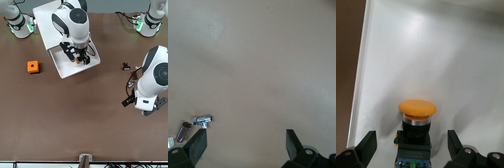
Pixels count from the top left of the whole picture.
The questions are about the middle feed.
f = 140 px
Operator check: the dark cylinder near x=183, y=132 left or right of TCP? left
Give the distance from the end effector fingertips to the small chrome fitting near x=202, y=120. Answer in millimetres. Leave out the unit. 305
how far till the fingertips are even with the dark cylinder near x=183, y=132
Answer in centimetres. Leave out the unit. 25.3
